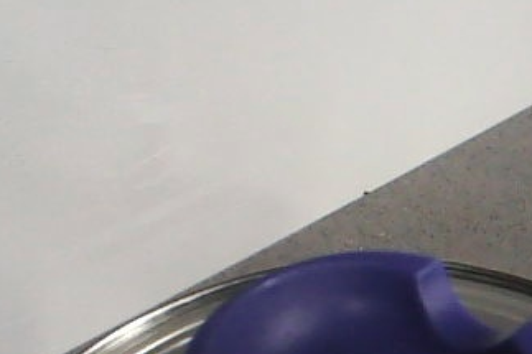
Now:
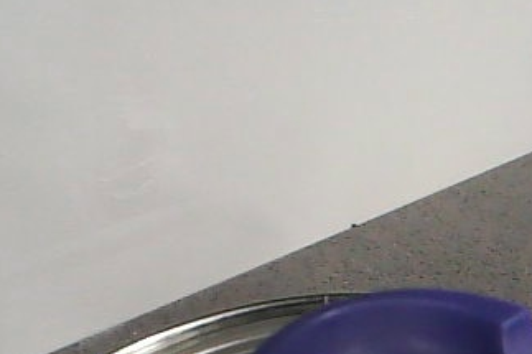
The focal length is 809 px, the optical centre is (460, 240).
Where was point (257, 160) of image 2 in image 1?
[265, 142]
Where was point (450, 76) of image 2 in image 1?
[443, 39]
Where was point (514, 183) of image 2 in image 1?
[519, 135]
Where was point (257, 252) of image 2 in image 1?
[276, 227]
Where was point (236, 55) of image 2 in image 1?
[231, 46]
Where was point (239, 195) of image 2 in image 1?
[252, 176]
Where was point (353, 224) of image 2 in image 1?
[365, 192]
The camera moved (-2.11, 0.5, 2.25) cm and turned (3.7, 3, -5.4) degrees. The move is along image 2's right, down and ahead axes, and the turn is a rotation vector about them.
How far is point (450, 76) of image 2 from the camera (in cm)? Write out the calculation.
Same point in image 1: (443, 39)
Lens distortion: small
Corrected for the turn = (443, 39) rotated by (-3.7, -3, 5.4) degrees = (417, 91)
Parallax in x = 417 - 450 = -33 px
Pixels from centre = 417 - 460 = -43 px
Depth = (focal length * move right - pixels from centre * move ahead) / parallax = (809 * (-2.11) - (-43) * 2.25) / (-33) = (-1706.99 - (-96.75)) / (-33) = -1610.24 / (-33) = 48.8 cm
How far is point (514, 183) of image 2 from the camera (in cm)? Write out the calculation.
Same point in image 1: (519, 135)
Lens distortion: small
Corrected for the turn = (519, 135) rotated by (-3.7, -3, 5.4) degrees = (483, 192)
Parallax in x = 483 - 514 = -31 px
Pixels from centre = 483 - 460 = 23 px
Depth = (focal length * move right - pixels from centre * move ahead) / parallax = (809 * (-2.11) - 23 * 2.25) / (-31) = (-1706.99 - 51.75) / (-31) = -1758.74 / (-31) = 56.7 cm
